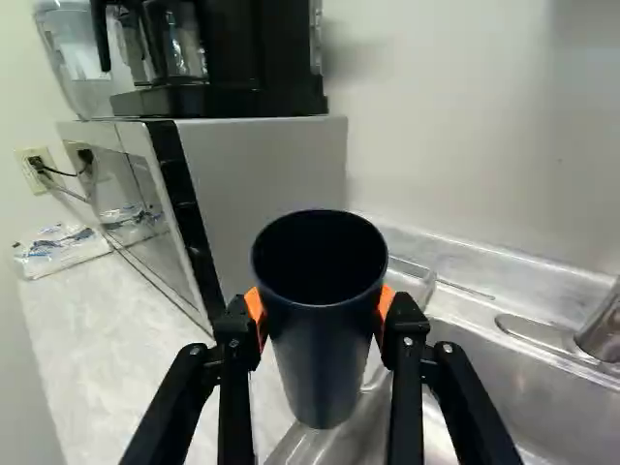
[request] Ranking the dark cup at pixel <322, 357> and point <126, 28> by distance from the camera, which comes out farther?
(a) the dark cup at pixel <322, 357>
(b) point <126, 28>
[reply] b
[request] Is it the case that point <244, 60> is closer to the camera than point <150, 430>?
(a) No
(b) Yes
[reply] a
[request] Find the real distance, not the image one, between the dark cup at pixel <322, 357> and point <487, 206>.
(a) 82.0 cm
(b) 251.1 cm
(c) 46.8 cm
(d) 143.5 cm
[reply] c
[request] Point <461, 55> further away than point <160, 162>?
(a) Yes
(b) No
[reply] a
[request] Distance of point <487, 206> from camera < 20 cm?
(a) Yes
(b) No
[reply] b
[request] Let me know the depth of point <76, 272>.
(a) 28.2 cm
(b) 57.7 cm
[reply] b
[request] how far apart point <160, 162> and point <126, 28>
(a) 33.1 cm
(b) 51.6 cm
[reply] a
